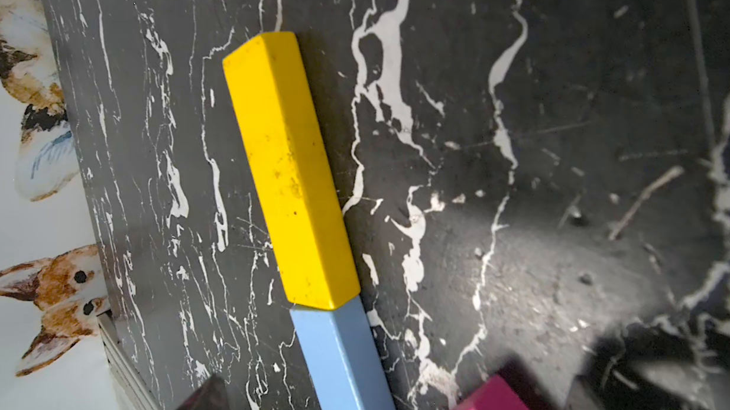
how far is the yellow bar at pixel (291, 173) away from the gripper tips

about 2.8 in

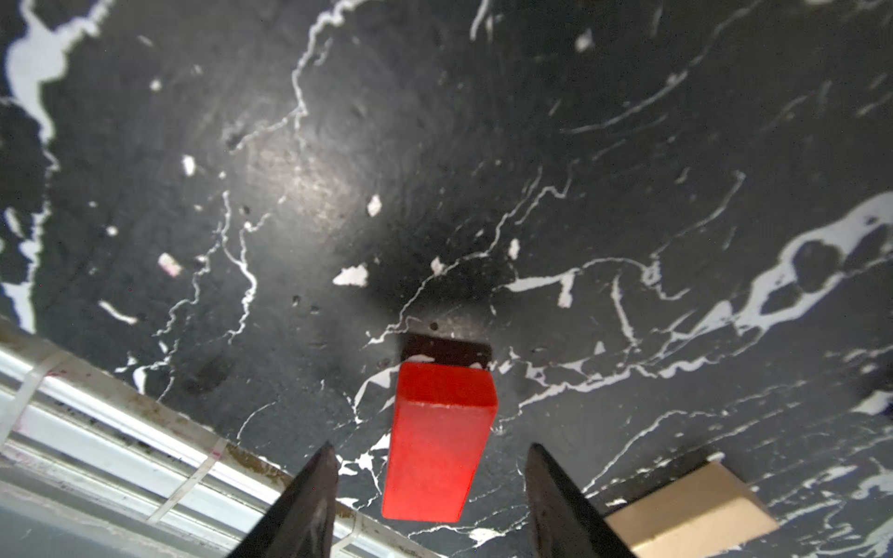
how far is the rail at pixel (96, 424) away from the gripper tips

about 5.1 in

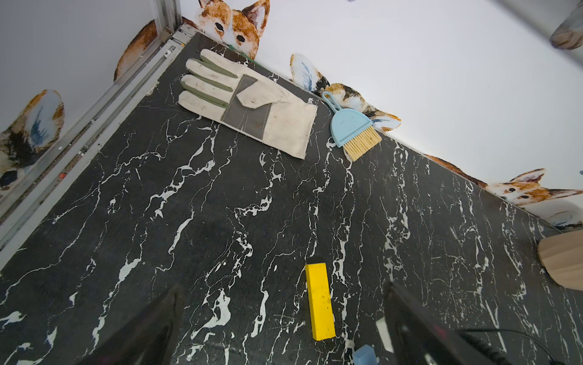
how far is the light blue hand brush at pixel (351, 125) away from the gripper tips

about 16.2 in

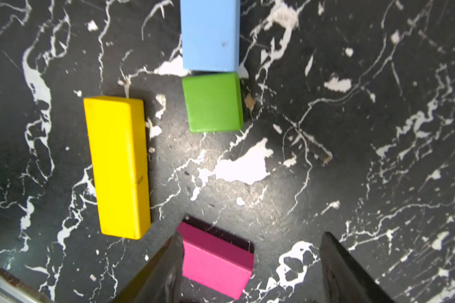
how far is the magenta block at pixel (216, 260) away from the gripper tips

about 2.3 in

